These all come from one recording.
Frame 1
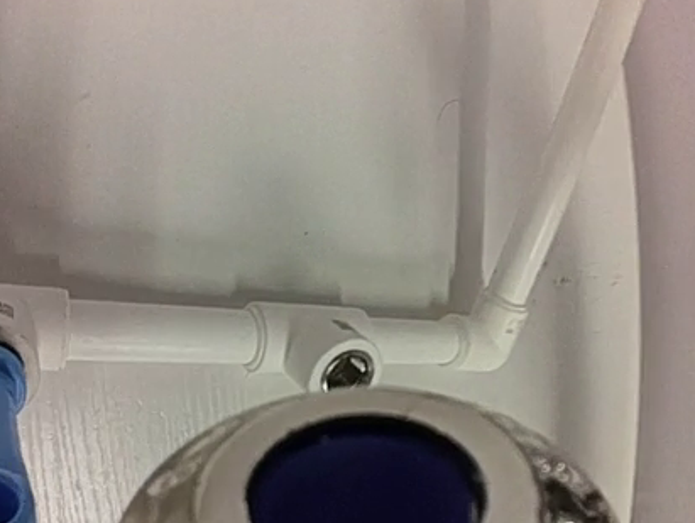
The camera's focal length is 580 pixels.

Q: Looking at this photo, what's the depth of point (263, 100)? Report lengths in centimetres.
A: Around 29.7cm.
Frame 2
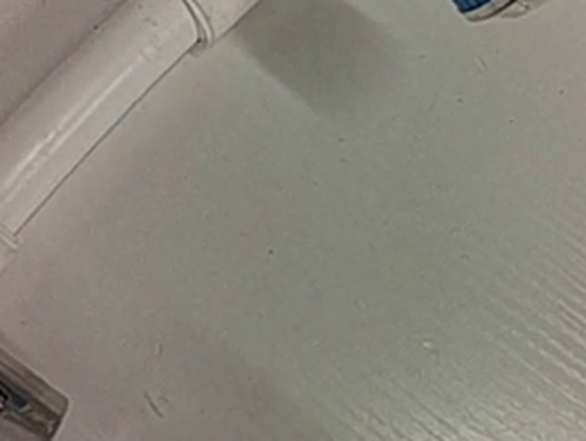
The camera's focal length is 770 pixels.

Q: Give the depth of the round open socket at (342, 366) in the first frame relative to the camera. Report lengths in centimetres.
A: Maybe 24.8cm.
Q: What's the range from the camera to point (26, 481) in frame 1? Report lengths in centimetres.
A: About 10.3cm.
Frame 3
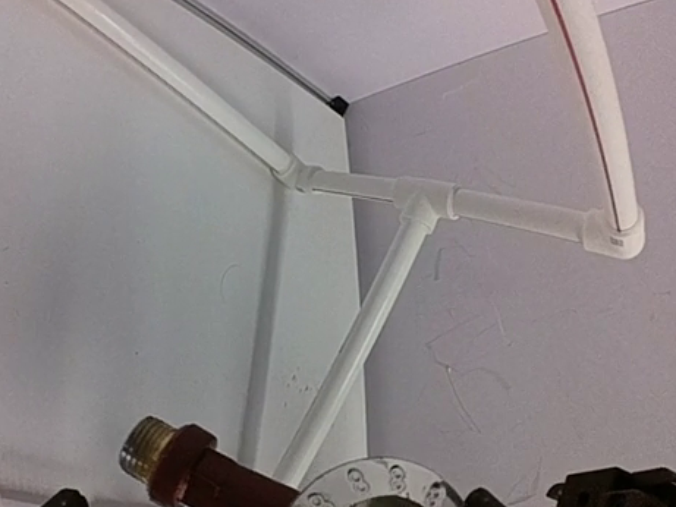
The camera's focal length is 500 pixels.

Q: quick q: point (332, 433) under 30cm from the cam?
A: Nope.
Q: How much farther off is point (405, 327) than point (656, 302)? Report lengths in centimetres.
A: By about 16.2cm.
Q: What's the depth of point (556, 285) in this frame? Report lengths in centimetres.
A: 59.0cm, roughly.
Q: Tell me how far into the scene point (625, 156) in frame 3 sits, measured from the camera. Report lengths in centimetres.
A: Point (625, 156) in frame 3 sits about 26.1cm away.
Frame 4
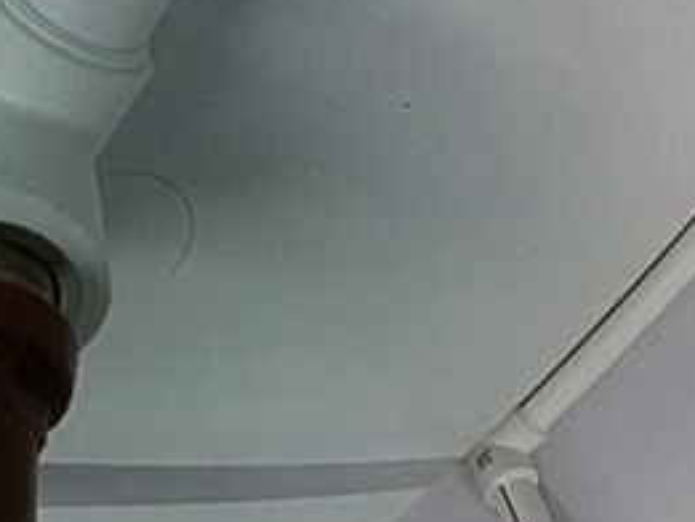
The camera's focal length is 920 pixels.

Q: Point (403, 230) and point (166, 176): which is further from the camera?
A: I'd go with point (403, 230).
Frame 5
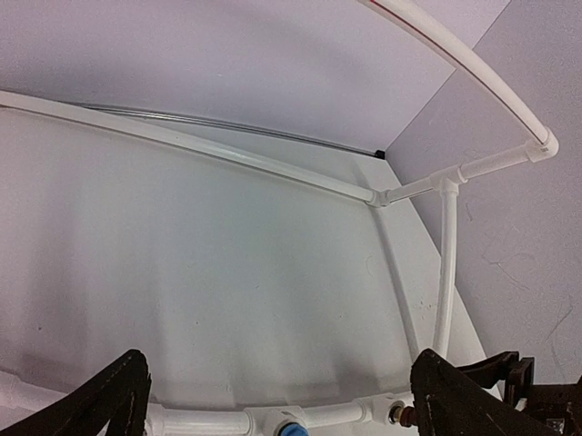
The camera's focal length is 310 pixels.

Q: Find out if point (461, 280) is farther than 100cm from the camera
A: Nope.
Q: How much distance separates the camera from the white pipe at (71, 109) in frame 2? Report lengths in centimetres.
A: The depth is 22.3cm.
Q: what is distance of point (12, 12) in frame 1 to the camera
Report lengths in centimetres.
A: Somewhere near 22.4cm.
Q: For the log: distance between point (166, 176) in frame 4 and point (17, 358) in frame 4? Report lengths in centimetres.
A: My estimate is 10.7cm.
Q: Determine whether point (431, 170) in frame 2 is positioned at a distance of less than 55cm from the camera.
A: Yep.
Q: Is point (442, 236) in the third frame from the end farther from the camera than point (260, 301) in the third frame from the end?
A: Yep.
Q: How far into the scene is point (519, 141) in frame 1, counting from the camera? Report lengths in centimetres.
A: 41.3cm or so.
